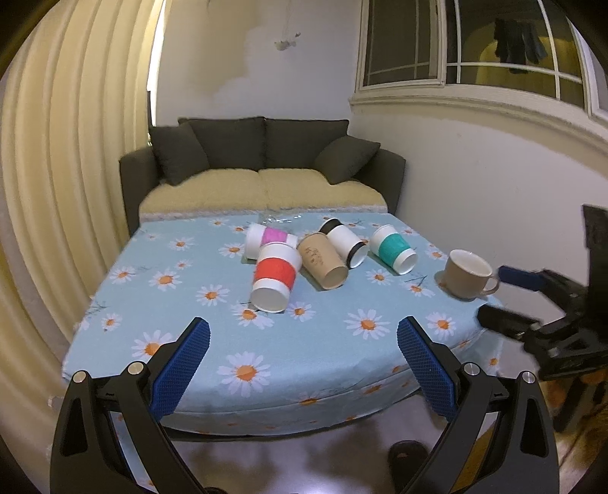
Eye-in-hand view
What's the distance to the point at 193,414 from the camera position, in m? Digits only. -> 0.22
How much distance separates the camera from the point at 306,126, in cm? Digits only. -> 129
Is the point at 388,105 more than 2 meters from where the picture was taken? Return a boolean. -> False
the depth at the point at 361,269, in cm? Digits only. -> 45
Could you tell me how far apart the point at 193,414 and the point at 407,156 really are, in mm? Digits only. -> 1229
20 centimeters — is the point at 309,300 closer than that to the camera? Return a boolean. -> False
